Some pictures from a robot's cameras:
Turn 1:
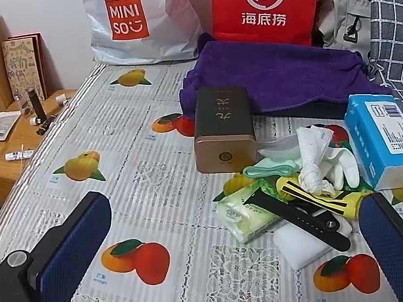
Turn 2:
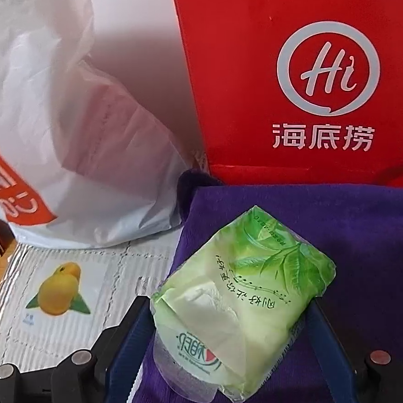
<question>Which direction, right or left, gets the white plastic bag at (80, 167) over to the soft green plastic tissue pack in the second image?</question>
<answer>right</answer>
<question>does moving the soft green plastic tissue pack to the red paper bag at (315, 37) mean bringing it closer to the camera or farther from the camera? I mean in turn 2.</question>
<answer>farther</answer>
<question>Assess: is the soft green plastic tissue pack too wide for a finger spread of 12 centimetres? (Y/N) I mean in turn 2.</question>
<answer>N</answer>
